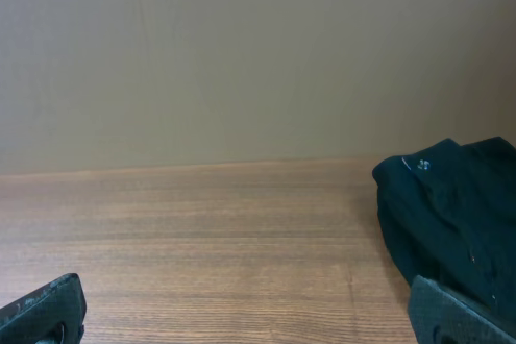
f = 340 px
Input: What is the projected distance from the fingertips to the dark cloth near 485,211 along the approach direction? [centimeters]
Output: Still 21.8 centimeters.
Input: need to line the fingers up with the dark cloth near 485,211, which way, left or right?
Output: I'd say right.
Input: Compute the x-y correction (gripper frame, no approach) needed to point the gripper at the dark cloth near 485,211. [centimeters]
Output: You'd move 23.0 centimeters to the right and 10.8 centimeters down.
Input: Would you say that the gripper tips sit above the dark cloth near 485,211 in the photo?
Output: No.
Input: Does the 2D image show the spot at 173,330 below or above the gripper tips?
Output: The spot at 173,330 appears below the gripper tips in the 2D image.
